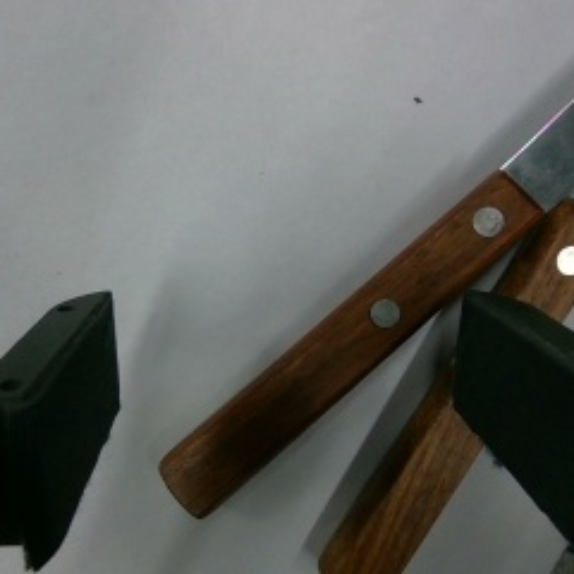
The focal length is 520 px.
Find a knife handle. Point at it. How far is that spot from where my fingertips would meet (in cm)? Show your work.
Where the fingertips would meet: at (290, 321), depth ≈ 11.4 cm
Knife handle: at (283, 400), depth ≈ 11.6 cm
Forward = object depth - fingertip depth = 11.6 - 11.4 = 0.2 cm
Right of the fingertips ≈ -0.1 cm
Down from the fingertips ≈ 1.8 cm
Straight-line distance = √(forward² + right² + down²) = √(0.2² + (-0.1)² + 1.8²) = 1.8 cm
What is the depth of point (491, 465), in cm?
12.5
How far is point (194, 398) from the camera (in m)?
0.125
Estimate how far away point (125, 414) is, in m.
0.126
